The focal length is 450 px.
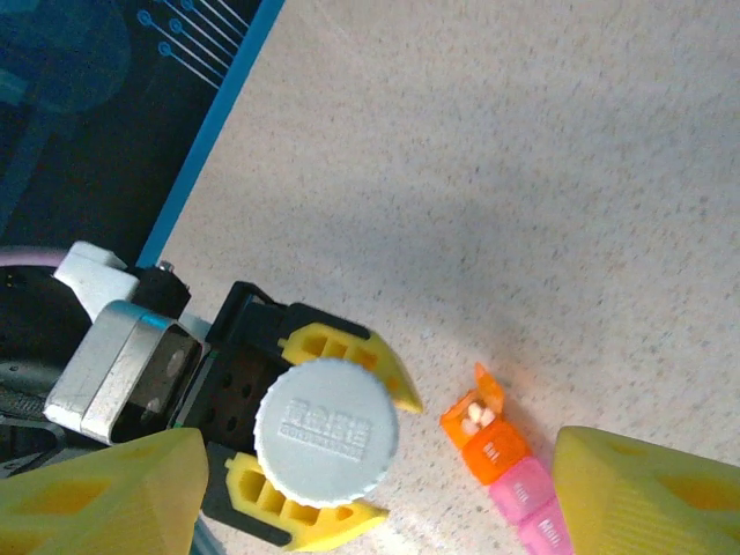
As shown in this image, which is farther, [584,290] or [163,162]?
[163,162]

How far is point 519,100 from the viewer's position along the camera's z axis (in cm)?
39.7

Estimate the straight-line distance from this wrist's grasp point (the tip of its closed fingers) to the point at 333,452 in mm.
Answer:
36

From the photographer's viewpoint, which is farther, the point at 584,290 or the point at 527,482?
the point at 584,290

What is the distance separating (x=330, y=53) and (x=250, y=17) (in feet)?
0.817

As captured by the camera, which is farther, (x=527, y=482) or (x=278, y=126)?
(x=278, y=126)

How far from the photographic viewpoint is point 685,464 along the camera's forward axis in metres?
0.072

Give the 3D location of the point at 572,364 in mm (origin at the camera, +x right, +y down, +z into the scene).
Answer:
(141, 58, 315)

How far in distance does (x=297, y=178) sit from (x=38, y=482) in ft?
1.628

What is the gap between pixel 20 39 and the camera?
21.06 inches

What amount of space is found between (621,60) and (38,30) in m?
0.644

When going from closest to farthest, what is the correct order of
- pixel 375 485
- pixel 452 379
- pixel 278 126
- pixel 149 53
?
pixel 375 485 → pixel 452 379 → pixel 278 126 → pixel 149 53

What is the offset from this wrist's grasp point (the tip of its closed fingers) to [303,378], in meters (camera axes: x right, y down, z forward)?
(-0.021, -0.006, 0.040)

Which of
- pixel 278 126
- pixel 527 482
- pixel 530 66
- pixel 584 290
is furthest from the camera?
pixel 278 126

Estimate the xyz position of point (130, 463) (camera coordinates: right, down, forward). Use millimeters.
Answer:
(-40, 30, 74)

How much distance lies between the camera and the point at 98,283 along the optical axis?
0.192 meters

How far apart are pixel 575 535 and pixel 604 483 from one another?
0.72 inches

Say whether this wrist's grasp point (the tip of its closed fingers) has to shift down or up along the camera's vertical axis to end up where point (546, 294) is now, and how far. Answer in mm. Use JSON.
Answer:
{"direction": "up", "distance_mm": 26}

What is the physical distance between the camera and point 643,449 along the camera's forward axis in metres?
0.078

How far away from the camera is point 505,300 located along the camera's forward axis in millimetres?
355

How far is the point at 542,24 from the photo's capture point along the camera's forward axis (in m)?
0.406

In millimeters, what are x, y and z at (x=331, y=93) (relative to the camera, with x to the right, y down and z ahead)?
(-49, -230, 548)

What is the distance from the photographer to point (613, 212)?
12.90 inches

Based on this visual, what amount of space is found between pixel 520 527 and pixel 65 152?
684 mm

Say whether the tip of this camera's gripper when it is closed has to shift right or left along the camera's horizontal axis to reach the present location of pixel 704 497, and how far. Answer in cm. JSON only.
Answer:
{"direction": "right", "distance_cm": 5.0}

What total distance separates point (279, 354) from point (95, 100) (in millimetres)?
594

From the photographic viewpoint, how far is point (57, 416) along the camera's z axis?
15.6 centimetres
